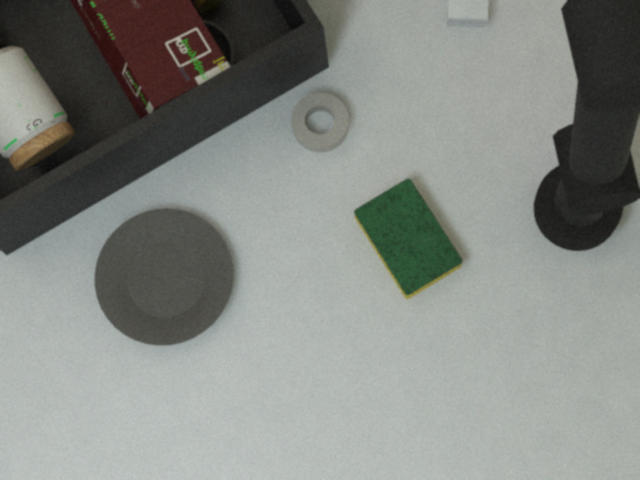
Query: What's the distance from my viewpoint to the sponge located at 408,238? I need it in metres.
Result: 1.5m.
Query: Let me know the depth of the block located at 467,13. I need it in metres.
Result: 1.6m.
Query: Work out how far the plate located at 163,277 is from the camera's viewpoint. I need it in metres.
Result: 1.6m.
